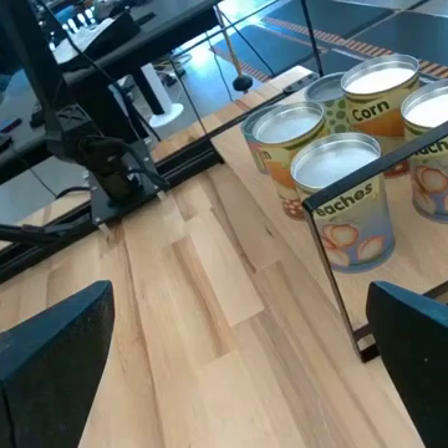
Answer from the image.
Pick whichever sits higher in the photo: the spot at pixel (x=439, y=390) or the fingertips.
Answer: The fingertips are higher in the photo.
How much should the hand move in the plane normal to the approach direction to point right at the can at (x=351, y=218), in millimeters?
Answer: You'd move 99 mm right and 46 mm down.
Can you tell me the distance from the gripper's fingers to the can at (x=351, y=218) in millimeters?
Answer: The can at (x=351, y=218) is 223 mm away.
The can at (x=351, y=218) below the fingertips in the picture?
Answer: No.
